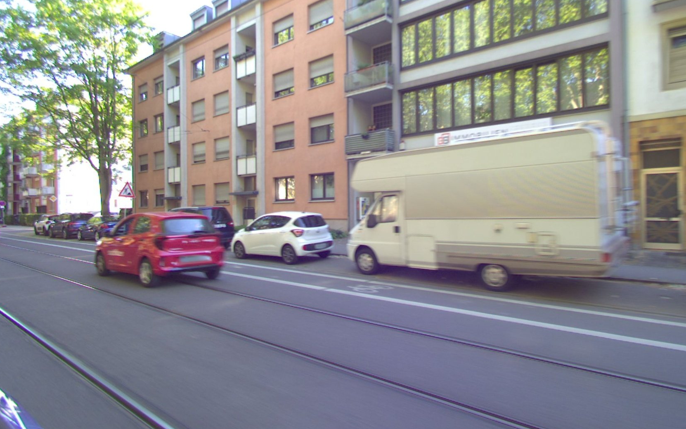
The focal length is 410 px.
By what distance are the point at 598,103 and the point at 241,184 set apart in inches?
743

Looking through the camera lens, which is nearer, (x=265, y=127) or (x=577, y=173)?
(x=577, y=173)

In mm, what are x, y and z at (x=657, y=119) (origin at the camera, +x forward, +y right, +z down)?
(12033, 9155, -2690)

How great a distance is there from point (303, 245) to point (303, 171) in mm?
10139

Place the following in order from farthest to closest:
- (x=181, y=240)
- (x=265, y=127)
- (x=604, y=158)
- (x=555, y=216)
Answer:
(x=265, y=127), (x=181, y=240), (x=555, y=216), (x=604, y=158)

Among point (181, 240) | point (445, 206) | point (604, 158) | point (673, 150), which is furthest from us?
point (673, 150)

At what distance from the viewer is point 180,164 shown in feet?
96.0

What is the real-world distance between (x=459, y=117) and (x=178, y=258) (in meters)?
12.5

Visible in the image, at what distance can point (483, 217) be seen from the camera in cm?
793

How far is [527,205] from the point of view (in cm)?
739

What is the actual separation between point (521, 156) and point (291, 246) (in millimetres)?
6770

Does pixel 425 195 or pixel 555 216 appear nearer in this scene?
pixel 555 216

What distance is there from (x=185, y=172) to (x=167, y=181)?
8.02 ft

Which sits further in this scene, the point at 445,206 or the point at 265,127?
the point at 265,127

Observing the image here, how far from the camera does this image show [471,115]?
1562cm

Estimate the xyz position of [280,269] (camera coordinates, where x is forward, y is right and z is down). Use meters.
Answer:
(12.08, -1.84, 1.54)

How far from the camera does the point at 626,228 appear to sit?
6991 millimetres

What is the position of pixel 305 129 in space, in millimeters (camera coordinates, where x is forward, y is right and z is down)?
(21418, -1977, -4326)

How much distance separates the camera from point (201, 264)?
306 inches

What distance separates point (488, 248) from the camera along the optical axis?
791 cm

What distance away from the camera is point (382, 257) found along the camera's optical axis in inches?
382

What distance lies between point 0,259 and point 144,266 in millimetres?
10616

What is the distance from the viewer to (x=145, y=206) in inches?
1336
